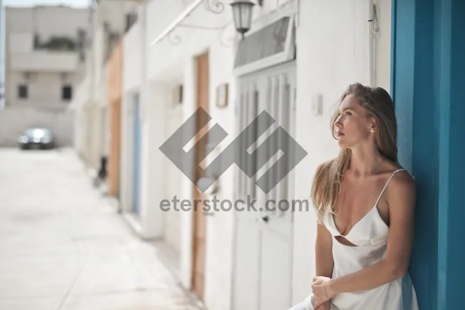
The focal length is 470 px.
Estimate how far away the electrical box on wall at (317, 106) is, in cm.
252.9
